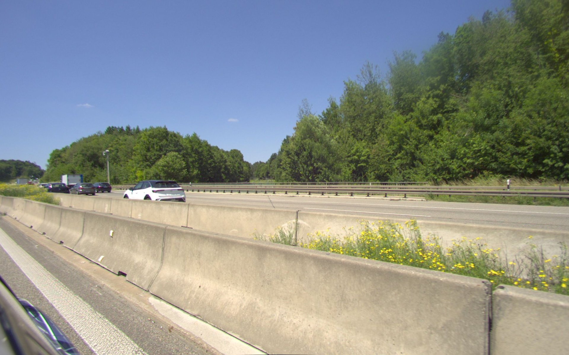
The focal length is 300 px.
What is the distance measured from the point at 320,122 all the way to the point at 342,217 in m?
26.8

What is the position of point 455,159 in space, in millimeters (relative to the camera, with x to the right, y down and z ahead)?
(15499, -1511, 26101)

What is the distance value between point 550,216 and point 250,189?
75.6 feet

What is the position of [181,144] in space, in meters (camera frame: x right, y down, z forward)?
(-23.48, -7.34, 70.17)

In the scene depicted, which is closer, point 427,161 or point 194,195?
point 194,195

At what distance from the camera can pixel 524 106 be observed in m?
23.7

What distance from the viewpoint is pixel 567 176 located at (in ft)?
62.4

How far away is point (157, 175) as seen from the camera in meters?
49.1

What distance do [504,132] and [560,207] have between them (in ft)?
39.0

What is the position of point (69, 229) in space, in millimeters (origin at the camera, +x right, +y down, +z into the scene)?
(-4983, 1215, 7008)

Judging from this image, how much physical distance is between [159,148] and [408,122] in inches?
1702

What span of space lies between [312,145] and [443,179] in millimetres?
13800

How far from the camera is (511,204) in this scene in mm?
15091

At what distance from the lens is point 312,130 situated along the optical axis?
34141 millimetres

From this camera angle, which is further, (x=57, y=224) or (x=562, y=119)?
(x=562, y=119)

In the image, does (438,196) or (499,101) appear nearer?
(438,196)

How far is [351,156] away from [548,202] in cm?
2424

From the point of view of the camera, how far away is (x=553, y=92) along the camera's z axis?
803 inches

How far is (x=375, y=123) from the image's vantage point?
40.0 m

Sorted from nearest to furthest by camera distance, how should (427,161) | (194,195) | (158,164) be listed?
(194,195) → (427,161) → (158,164)

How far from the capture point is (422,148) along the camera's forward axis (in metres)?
30.6

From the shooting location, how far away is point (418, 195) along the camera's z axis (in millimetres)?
20607

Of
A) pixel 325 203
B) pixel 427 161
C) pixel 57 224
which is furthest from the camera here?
pixel 427 161
